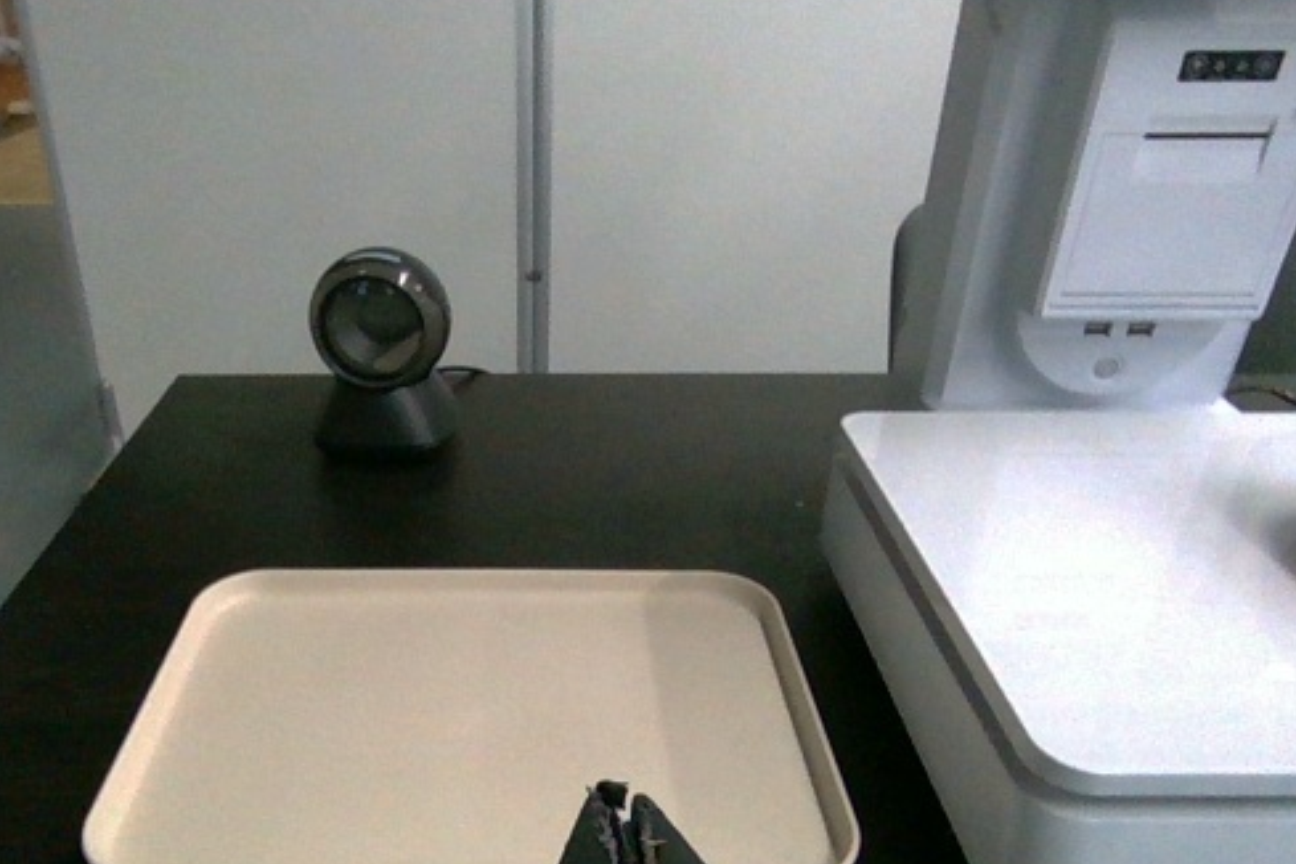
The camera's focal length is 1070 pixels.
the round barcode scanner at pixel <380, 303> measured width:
3.1 inches
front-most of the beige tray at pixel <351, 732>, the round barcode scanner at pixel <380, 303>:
the beige tray
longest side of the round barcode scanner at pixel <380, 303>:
5.2 inches
